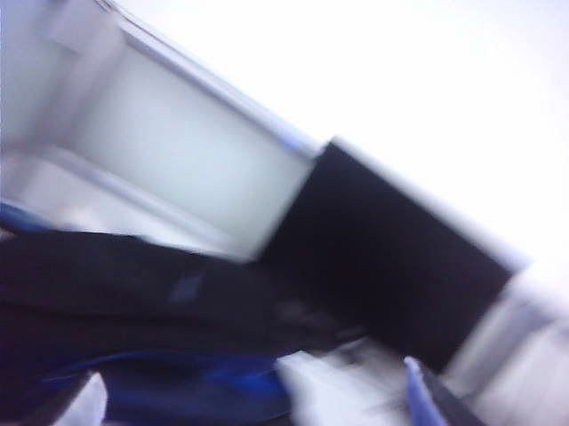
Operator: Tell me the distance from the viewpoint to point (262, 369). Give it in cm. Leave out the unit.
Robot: 43.1
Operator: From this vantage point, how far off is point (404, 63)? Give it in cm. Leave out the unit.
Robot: 83.5
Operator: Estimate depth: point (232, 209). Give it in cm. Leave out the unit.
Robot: 86.4
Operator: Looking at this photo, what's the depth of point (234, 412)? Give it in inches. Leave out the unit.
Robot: 17.3
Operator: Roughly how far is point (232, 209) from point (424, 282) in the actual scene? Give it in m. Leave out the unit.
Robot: 0.437
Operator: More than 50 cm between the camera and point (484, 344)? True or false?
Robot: true
